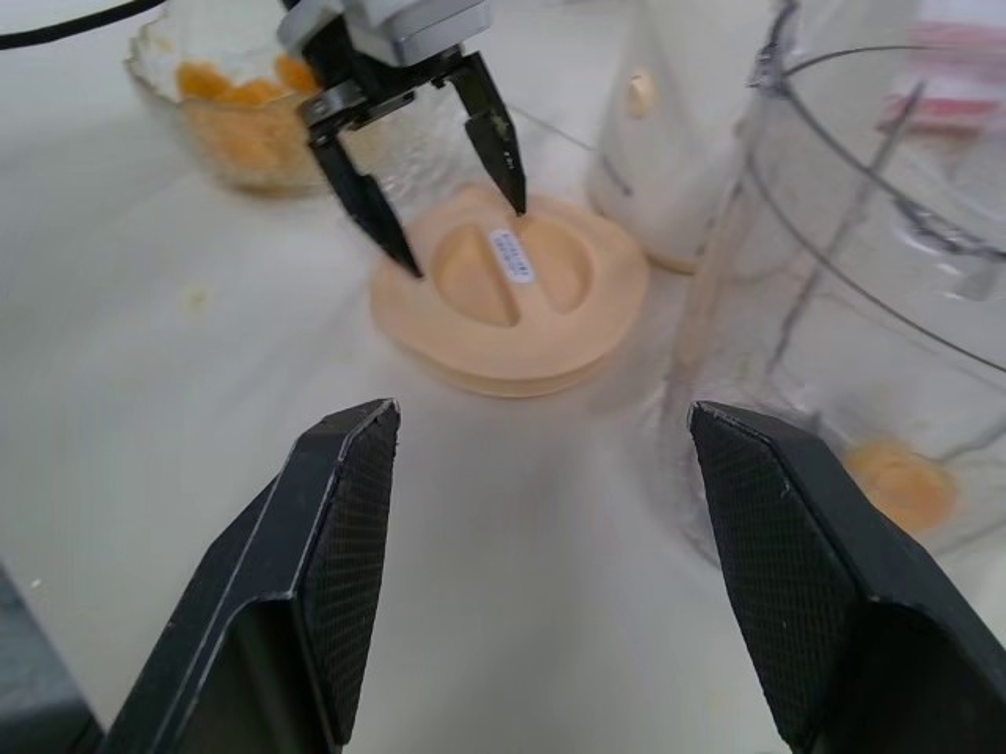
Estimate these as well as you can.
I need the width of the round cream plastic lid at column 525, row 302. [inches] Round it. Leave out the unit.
5
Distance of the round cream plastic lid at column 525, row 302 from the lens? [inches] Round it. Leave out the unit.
12
